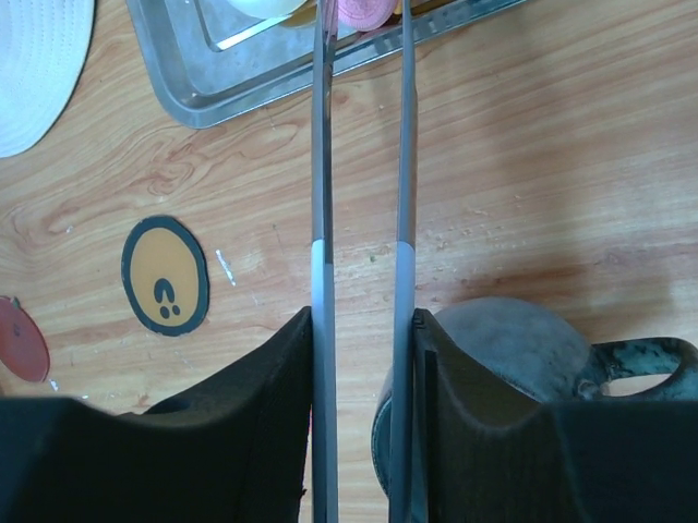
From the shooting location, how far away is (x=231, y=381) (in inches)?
3.50

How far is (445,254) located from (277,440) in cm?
17.6

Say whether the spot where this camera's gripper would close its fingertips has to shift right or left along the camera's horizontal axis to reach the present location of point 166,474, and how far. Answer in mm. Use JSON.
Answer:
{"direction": "left", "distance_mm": 25}

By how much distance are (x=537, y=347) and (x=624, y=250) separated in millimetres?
74

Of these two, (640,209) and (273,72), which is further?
(273,72)

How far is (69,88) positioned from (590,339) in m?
0.37

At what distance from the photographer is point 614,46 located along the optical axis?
188 millimetres

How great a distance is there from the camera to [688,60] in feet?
0.58

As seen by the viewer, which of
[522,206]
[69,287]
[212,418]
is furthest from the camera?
[69,287]

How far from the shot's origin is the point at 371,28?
227mm

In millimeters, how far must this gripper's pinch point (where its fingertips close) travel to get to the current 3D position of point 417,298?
113

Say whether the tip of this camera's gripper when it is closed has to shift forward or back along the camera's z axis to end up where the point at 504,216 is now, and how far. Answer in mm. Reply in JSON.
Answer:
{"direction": "forward", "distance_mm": 76}

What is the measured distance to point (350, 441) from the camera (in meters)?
0.30

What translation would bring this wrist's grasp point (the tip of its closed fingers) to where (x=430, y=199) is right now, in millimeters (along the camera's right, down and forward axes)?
(36, -51, 92)

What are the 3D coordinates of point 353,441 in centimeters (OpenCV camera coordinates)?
(0.4, 11.6, 30.1)

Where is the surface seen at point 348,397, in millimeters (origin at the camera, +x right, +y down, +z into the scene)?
(0, 85, 295)

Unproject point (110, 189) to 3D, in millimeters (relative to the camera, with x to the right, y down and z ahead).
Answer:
(-171, -53, 352)

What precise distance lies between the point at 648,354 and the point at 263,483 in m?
0.17

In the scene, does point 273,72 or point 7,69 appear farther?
point 7,69

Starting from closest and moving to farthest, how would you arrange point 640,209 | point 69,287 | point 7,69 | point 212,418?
point 212,418
point 640,209
point 7,69
point 69,287

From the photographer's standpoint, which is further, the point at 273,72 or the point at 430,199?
the point at 273,72

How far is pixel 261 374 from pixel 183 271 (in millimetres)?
261

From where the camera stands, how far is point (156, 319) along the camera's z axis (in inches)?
14.16

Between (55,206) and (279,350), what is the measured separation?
358 millimetres

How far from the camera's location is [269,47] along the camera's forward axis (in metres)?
0.26

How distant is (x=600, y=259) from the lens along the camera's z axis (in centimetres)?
20.9

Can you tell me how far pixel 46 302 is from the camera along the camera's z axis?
1.386ft
